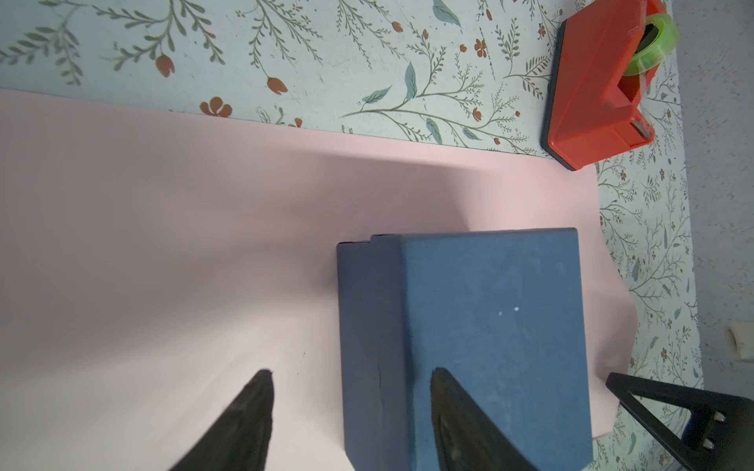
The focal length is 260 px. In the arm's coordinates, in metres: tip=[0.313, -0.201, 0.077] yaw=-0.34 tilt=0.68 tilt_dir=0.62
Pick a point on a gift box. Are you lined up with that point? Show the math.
Gift box: at (489, 318)
Where the gripper would land, going straight down: (312, 332)
Error right in the image ≈ 0.071 m
Error up in the image ≈ 0.013 m
Image right, in the arm's axes = (cos(yaw), sin(yaw)) = (cos(-0.34), sin(-0.34)) = (0.943, -0.333)
Image up, in the arm's axes = (-sin(yaw), cos(yaw)) = (0.333, 0.943)
Move = error right * image right + error up * image up = 0.071 * (0.943, -0.333) + 0.013 * (0.333, 0.943) = (0.071, -0.011) m
New position = tip + move = (0.313, -0.201) + (0.071, -0.011) = (0.384, -0.212) m
Length of the move = sqrt(0.071^2 + (-0.011)^2) = 0.072 m
Lined up (within 0.02 m)? 0.072 >= 0.02, so no
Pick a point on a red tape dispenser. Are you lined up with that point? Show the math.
Red tape dispenser: at (599, 89)
Where the gripper would land, going straight down: (312, 332)
Error right in the image ≈ 0.256 m
Error up in the image ≈ 0.181 m
Image right, in the arm's axes = (cos(yaw), sin(yaw)) = (cos(-0.34), sin(-0.34)) = (0.943, -0.333)
Image up, in the arm's axes = (-sin(yaw), cos(yaw)) = (0.333, 0.943)
Move = error right * image right + error up * image up = 0.256 * (0.943, -0.333) + 0.181 * (0.333, 0.943) = (0.302, 0.085) m
New position = tip + move = (0.313, -0.201) + (0.302, 0.085) = (0.615, -0.116) m
Length of the move = sqrt(0.302^2 + 0.085^2) = 0.314 m
Lined up (within 0.02 m)? 0.314 >= 0.02, so no
